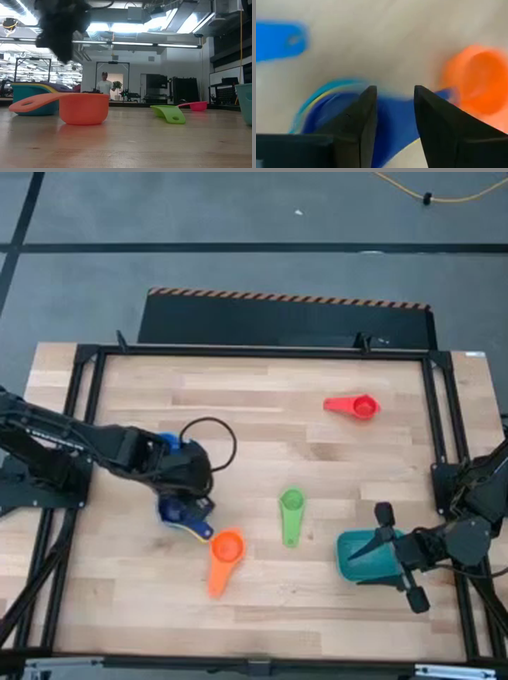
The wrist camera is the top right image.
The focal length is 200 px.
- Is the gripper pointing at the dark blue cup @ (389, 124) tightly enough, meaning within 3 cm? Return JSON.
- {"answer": false}
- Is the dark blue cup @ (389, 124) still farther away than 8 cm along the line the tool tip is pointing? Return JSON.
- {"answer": false}
